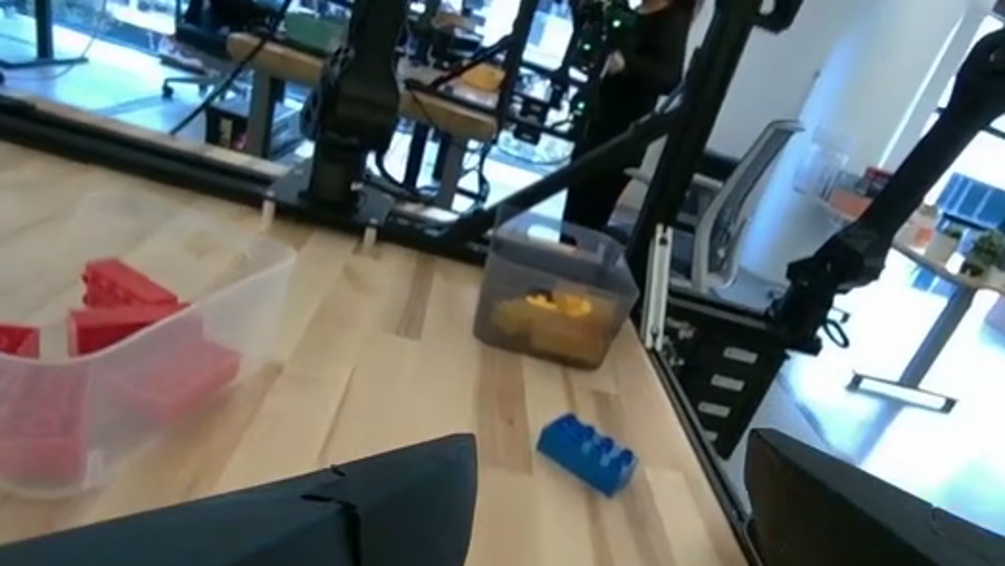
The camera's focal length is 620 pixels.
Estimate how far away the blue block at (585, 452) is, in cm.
43.0
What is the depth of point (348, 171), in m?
0.685
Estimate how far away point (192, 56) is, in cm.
349.9
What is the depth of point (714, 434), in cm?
86.0
